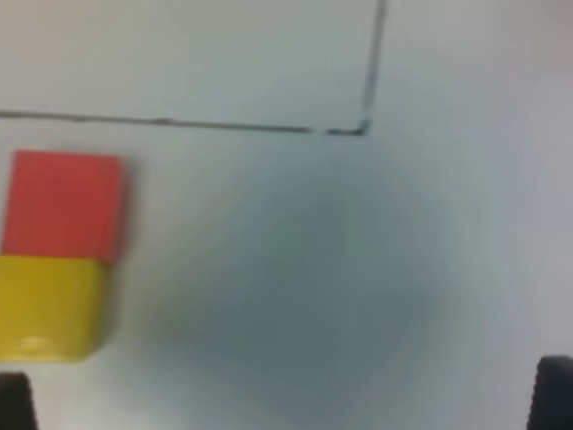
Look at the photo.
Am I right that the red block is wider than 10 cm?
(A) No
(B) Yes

A

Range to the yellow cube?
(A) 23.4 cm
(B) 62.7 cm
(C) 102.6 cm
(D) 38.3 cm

A

